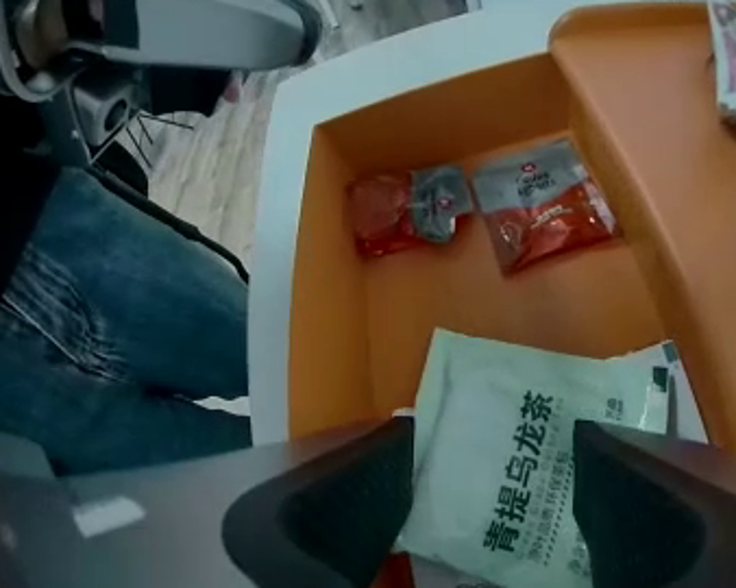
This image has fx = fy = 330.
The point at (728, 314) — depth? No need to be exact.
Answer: 5 centimeters.
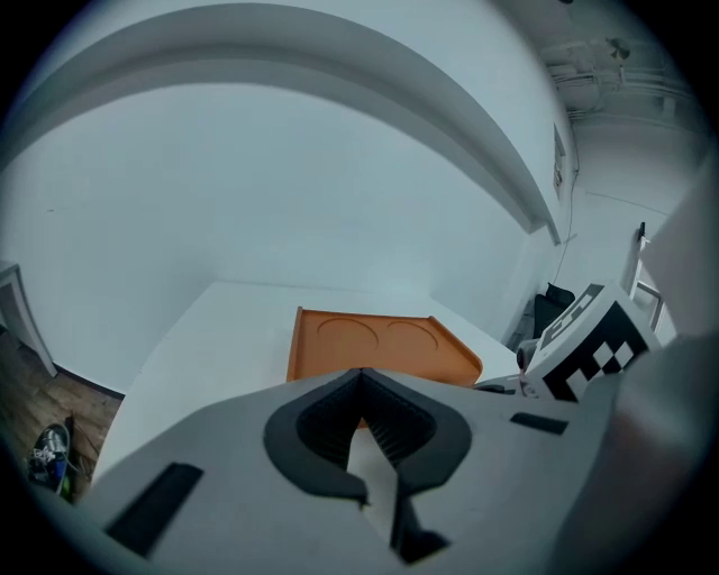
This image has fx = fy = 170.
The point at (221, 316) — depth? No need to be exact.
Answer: 29 centimeters.
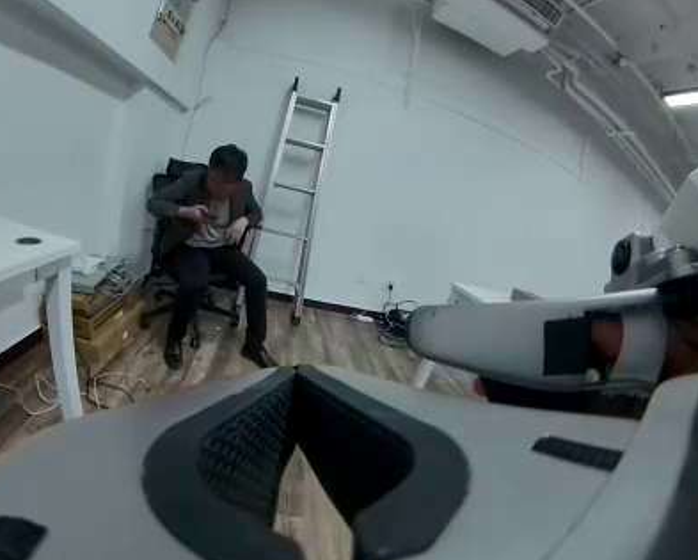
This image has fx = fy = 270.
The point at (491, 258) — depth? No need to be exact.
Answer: 289 centimeters.
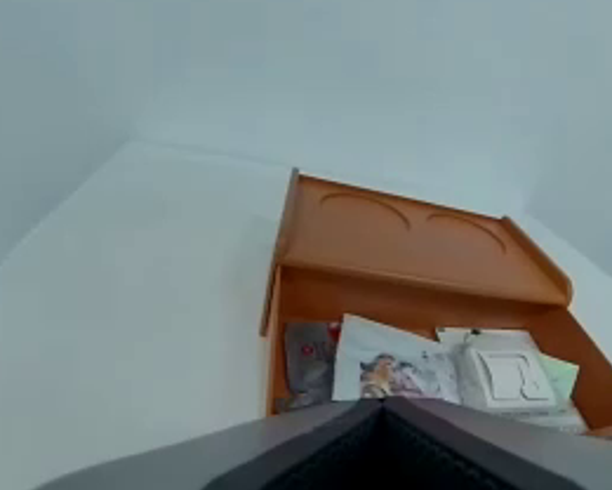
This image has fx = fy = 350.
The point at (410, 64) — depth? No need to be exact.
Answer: 53 centimeters.
